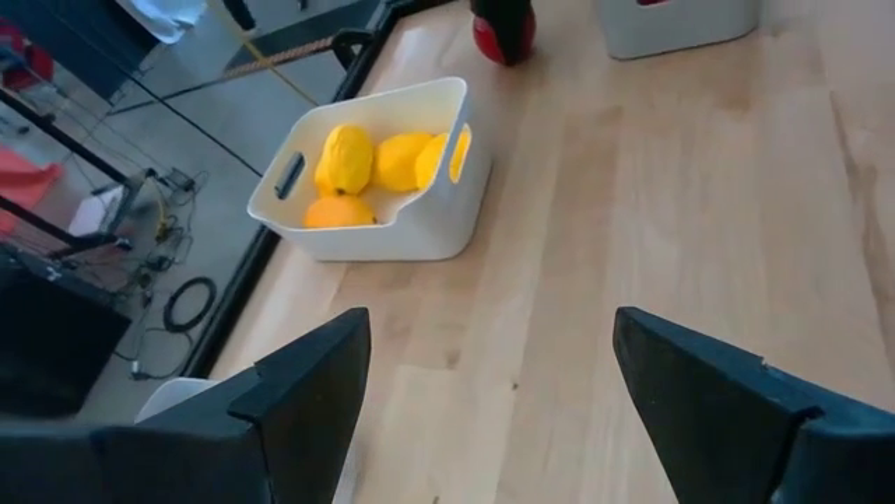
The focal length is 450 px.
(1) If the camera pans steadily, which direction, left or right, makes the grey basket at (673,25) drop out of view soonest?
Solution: Left
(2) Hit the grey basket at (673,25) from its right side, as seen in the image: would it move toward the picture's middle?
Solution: Yes
